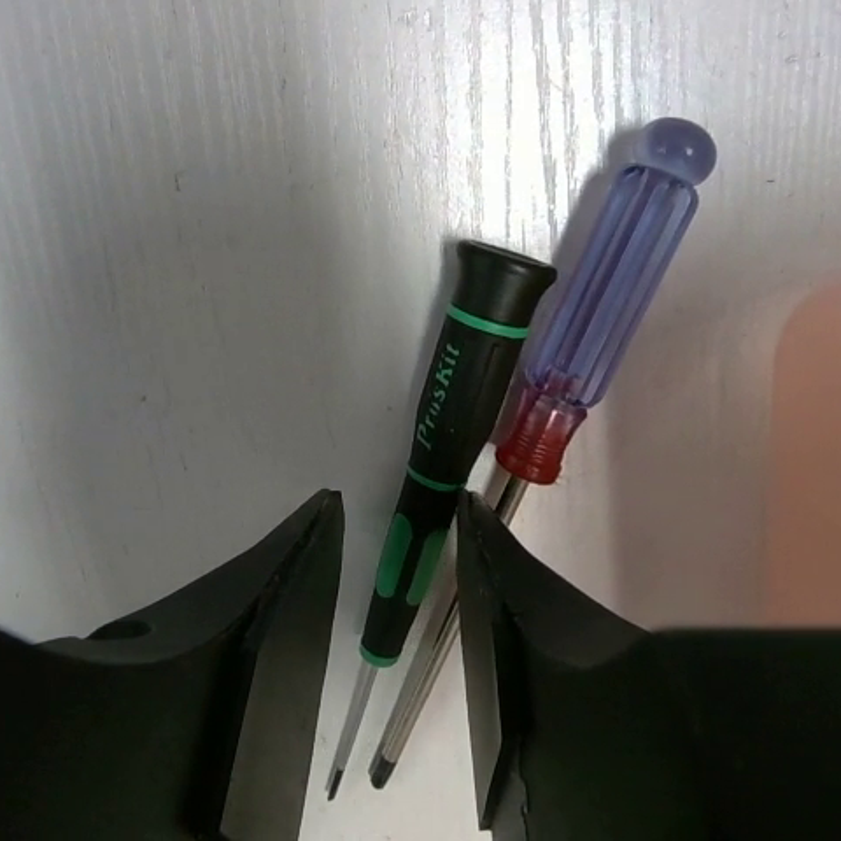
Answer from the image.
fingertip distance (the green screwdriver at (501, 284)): 5.3 cm
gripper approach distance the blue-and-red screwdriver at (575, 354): 1.6 cm
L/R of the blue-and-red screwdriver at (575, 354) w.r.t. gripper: right
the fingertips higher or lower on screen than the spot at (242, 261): lower
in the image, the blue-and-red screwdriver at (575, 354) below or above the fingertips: above
